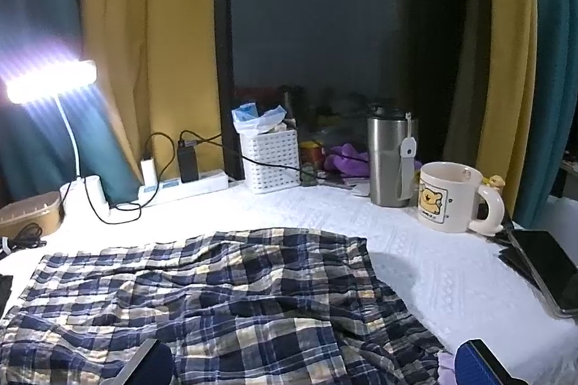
[INFO] nearer item, the white perforated plastic basket seen at [275, 148] vs the cream ceramic mug seen at [449, 188]: The cream ceramic mug
[INFO] the white perforated plastic basket seen at [275, 148] - width: 10.5 cm
